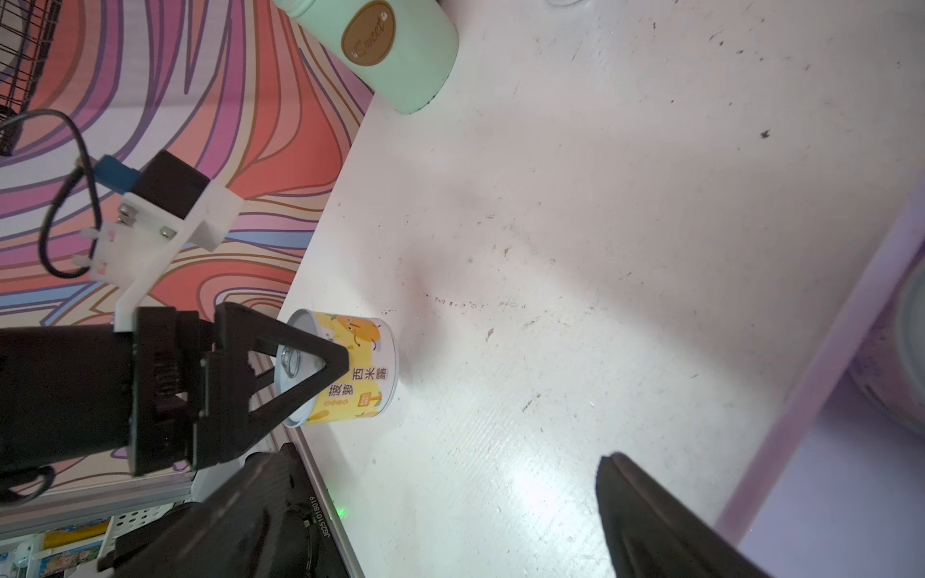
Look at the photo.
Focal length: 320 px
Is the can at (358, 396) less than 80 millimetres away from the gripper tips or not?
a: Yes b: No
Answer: b
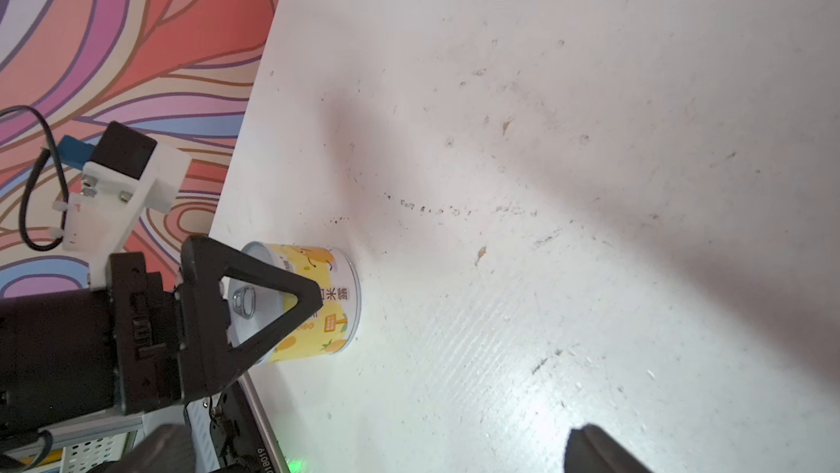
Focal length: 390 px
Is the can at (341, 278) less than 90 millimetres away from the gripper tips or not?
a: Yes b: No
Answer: b
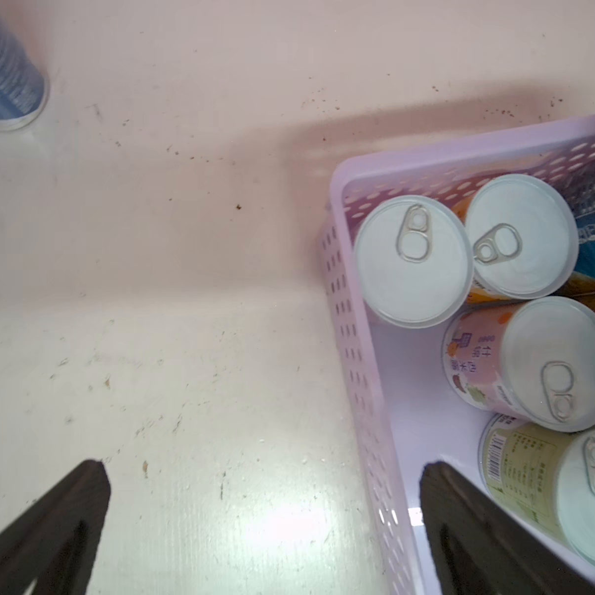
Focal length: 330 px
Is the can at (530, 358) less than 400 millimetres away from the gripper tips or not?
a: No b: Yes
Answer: b
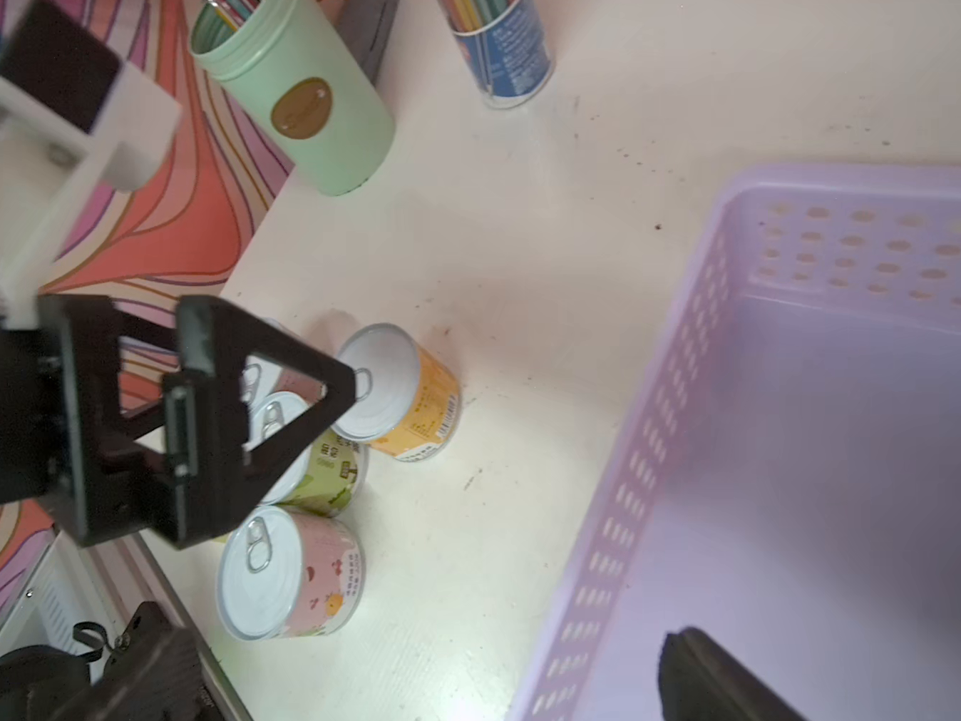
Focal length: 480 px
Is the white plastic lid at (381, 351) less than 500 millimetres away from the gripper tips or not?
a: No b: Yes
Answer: b
